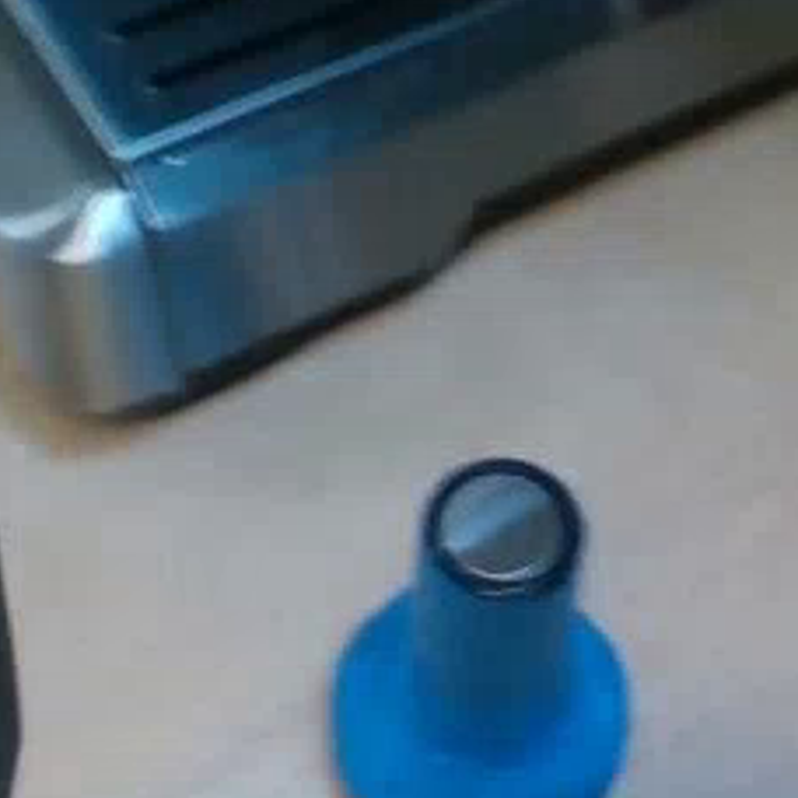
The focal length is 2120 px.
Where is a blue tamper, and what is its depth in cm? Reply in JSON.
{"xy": [477, 691], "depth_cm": 32.4}
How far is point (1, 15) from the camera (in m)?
0.397
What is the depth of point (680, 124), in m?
0.464
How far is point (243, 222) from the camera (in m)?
0.378
